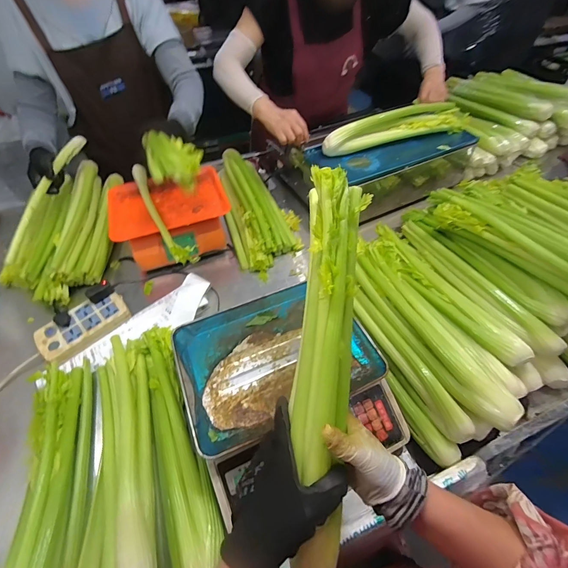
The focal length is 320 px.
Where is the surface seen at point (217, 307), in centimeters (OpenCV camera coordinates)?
(-15.9, 5.3, 75.6)

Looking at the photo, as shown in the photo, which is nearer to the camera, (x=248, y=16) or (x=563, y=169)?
(x=248, y=16)

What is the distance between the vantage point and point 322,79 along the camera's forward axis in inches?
38.91

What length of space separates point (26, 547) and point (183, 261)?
19.14 inches

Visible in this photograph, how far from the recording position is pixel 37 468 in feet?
1.679

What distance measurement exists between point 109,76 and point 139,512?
3.297 feet

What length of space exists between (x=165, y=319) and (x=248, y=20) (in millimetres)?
835

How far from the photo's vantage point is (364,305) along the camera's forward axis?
66.3 centimetres

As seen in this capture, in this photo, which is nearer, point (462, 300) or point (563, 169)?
point (462, 300)

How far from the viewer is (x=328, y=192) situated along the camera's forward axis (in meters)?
0.356

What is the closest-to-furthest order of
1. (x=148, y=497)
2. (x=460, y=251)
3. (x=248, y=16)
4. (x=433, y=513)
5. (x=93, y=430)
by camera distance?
(x=433, y=513) → (x=148, y=497) → (x=93, y=430) → (x=460, y=251) → (x=248, y=16)

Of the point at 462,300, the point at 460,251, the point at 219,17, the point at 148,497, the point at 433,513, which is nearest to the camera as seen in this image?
the point at 433,513

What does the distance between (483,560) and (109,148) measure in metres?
1.177

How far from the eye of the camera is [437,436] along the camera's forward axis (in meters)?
0.523

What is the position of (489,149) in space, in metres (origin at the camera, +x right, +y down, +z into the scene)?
(0.661, -0.437, 1.005)

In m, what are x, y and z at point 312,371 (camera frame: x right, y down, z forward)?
(0.030, 0.095, 0.352)

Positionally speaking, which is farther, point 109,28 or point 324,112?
point 324,112

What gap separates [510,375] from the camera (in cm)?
57.0

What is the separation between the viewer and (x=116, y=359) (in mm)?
628

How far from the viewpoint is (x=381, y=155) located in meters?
0.847

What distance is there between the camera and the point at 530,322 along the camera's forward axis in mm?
602

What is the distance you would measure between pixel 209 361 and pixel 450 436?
40.6 centimetres

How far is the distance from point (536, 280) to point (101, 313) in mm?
901
